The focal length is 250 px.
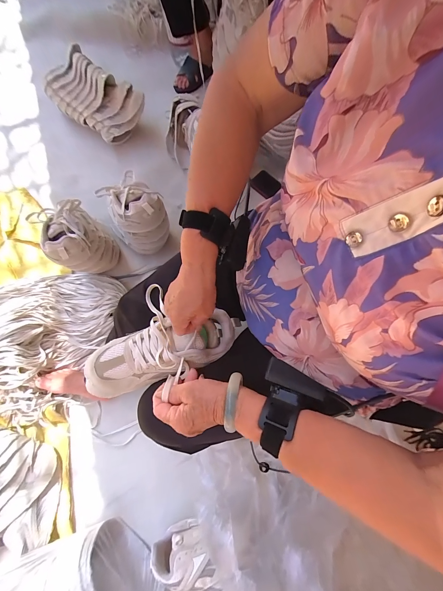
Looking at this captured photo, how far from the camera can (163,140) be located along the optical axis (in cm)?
104.5

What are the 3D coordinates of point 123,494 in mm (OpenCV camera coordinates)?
(-266, 538, 670)

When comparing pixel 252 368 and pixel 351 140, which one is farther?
pixel 252 368

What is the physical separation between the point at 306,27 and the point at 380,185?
133 mm

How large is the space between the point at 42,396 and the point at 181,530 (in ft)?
1.66

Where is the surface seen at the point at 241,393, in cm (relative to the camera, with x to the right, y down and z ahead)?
(2.3, 11.4, 28.6)

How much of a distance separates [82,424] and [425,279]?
85.6 cm

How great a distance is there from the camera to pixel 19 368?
67.4cm

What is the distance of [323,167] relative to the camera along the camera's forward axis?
0.664 feet

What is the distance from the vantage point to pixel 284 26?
7.61 inches

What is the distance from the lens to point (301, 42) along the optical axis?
0.19 m

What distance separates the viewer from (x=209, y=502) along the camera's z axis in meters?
0.56

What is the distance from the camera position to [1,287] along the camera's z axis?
2.552 feet

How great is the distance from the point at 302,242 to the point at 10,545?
3.053 feet

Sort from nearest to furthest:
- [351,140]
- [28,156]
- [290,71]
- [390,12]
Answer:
[390,12] < [351,140] < [290,71] < [28,156]

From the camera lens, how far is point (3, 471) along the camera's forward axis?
2.056ft

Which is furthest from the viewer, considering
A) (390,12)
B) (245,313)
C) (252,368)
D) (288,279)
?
(252,368)

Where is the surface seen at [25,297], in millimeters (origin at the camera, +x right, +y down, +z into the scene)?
(-583, 8, 735)

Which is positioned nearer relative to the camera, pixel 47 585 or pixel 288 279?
pixel 288 279

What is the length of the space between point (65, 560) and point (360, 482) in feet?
2.42

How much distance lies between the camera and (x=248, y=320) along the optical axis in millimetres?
375

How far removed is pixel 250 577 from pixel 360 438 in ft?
1.69

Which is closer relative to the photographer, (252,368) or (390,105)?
(390,105)
